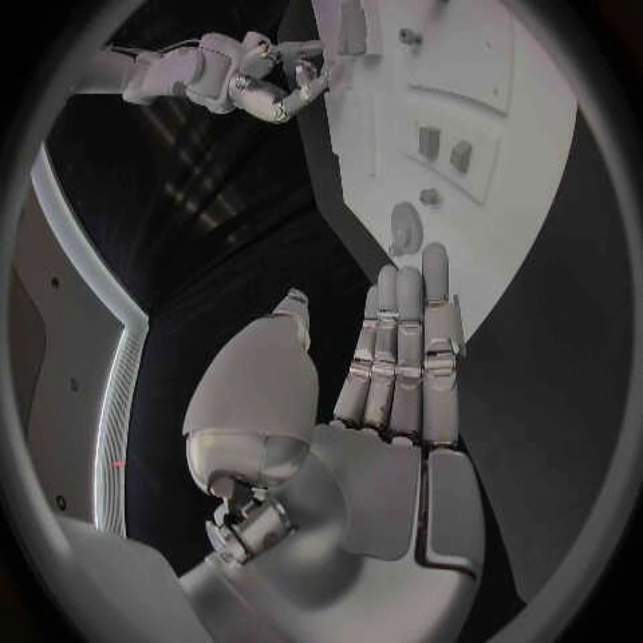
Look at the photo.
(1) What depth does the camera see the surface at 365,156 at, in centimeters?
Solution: approx. 24.3 cm
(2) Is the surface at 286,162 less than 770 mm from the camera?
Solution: no
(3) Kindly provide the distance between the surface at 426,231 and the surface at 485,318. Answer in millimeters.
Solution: approx. 110 mm
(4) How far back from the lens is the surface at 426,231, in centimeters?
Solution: approx. 19.7 cm
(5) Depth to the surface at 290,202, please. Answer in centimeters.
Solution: approx. 121.1 cm
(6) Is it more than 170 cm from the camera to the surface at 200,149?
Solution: no
